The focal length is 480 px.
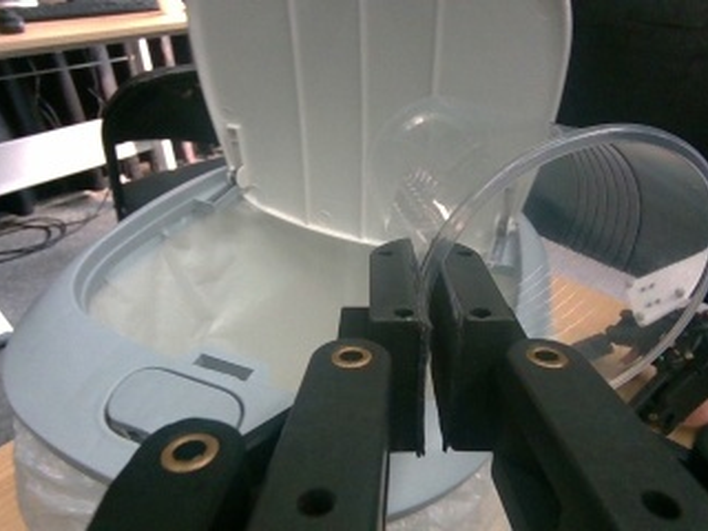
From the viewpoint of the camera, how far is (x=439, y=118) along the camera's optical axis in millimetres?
205

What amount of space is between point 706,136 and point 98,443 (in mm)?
1328

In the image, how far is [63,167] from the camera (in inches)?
64.98

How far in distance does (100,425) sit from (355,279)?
7.54 inches

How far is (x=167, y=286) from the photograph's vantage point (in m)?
0.254

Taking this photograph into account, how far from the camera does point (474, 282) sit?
0.299ft

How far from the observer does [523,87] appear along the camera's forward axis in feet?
0.613

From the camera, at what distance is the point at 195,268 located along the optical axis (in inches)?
10.71

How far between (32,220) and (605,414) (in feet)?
7.202

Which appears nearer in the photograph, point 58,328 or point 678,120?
point 58,328

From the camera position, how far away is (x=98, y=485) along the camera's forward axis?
0.433ft

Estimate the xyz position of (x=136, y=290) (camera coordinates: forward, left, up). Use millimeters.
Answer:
(230, 102, -12)

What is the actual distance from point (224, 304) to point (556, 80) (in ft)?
0.723

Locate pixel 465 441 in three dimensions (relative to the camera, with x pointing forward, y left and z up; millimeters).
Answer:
(83, -20, -31)

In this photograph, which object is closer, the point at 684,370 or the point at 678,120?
the point at 684,370

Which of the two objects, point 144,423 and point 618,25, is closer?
point 144,423

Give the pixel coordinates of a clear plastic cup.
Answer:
(580, 237)

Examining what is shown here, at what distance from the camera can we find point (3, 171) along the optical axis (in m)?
1.530
